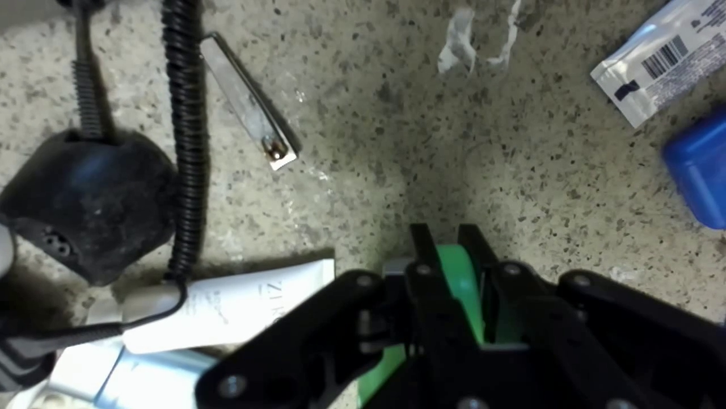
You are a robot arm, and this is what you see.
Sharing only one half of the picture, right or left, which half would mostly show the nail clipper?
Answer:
Left
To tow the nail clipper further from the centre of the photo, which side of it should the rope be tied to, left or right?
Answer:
Left
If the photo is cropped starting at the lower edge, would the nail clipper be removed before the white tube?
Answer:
No
